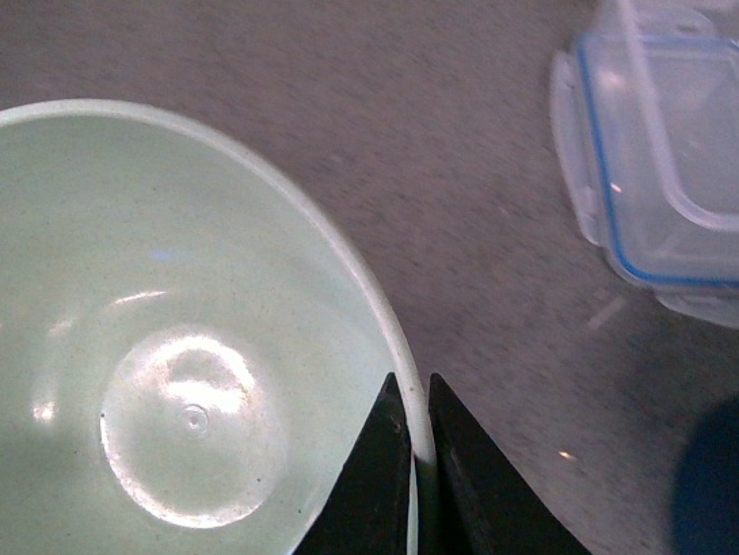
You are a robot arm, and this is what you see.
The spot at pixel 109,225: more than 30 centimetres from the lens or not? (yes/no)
no
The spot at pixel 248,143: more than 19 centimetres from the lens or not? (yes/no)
yes
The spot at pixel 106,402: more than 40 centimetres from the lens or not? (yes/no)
no
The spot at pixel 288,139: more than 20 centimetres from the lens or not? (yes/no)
yes
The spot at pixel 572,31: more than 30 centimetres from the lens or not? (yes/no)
yes
